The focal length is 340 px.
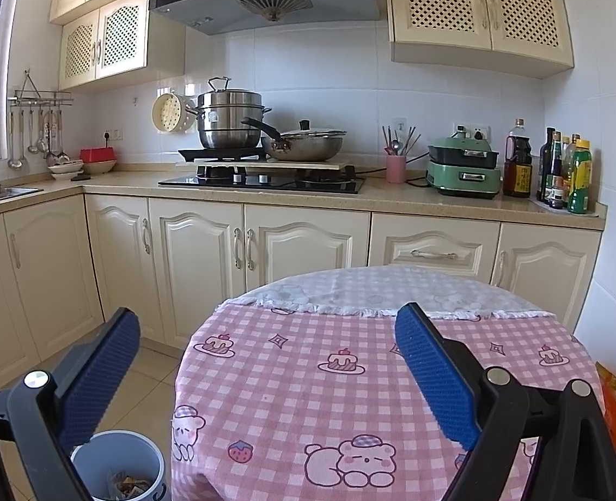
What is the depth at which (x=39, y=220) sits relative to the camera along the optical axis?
1.049 metres

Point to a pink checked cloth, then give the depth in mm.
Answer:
(320, 403), 332 mm

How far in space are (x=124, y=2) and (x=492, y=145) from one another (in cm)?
197.0

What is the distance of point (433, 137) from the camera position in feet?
4.545

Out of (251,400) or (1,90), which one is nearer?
(251,400)

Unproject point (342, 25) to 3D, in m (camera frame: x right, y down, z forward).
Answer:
(0.192, -1.043, 1.327)

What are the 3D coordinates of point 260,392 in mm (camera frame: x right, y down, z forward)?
(-48, 157, 343)

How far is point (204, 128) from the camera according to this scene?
4.237ft

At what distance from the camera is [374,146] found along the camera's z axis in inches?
57.63

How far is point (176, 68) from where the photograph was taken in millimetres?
1501

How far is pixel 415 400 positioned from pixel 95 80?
78.01 inches

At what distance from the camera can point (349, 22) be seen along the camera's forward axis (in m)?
1.312

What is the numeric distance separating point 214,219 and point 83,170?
1.156 meters

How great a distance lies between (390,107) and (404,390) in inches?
52.70

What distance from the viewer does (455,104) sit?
131.6 centimetres

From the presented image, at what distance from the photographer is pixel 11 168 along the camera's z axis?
1264 mm

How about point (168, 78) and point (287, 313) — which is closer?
point (287, 313)

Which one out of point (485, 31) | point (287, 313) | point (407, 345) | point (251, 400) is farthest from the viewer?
point (485, 31)

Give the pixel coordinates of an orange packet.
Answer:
(614, 403)
